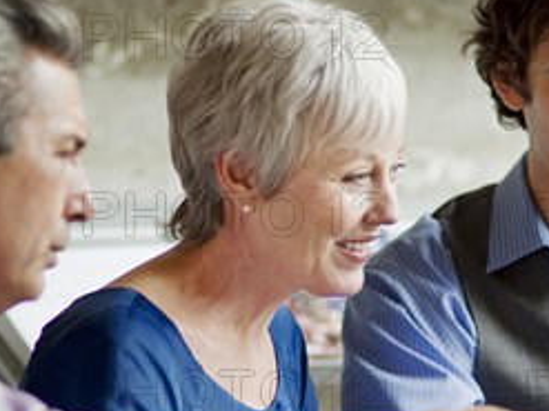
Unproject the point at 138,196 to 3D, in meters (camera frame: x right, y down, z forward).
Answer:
(-0.27, -0.02, 3.87)

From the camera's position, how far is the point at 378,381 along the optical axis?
2.38m

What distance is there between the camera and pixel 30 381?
2.07m

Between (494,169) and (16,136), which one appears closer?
(16,136)

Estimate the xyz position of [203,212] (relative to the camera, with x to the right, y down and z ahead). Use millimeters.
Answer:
(-81, 8, 2221)

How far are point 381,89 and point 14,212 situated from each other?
65 cm

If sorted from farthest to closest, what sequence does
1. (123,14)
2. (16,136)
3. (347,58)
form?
(123,14) → (347,58) → (16,136)

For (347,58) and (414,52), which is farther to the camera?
(414,52)

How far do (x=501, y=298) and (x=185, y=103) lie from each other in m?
0.52

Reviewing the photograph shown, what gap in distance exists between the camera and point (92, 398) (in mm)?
1999

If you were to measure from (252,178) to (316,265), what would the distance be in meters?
0.12

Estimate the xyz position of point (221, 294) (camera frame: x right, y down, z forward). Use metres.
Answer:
(-0.06, 0.10, 2.19)

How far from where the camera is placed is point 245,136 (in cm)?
219

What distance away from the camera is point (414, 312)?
2.44m

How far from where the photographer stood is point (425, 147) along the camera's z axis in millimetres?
4144

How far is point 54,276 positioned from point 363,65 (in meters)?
1.31

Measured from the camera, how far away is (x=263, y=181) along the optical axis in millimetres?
2180

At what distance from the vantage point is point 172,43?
388cm

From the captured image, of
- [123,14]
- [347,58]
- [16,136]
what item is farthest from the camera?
[123,14]

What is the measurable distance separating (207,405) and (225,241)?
203 millimetres

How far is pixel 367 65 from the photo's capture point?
7.13 feet

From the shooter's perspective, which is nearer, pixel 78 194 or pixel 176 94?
pixel 78 194

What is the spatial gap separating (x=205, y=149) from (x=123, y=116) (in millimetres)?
1663
